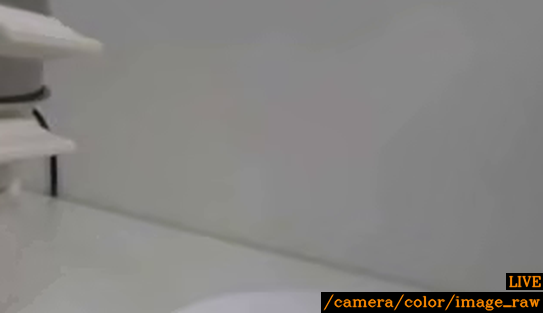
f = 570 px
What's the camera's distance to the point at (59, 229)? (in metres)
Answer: Around 0.565 metres.
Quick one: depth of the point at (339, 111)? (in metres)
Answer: I'd estimate 0.585 metres.
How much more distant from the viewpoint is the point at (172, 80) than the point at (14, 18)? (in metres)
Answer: About 0.333 metres further away.
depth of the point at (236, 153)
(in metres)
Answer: Maybe 0.612 metres.
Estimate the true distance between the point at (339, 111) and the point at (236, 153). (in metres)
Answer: About 0.119 metres, straight-line.
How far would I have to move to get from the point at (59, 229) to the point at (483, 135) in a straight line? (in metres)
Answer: Approximately 0.428 metres.
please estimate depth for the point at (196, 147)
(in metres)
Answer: I'd say 0.621 metres.
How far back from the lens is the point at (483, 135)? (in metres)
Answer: 0.558 metres from the camera.
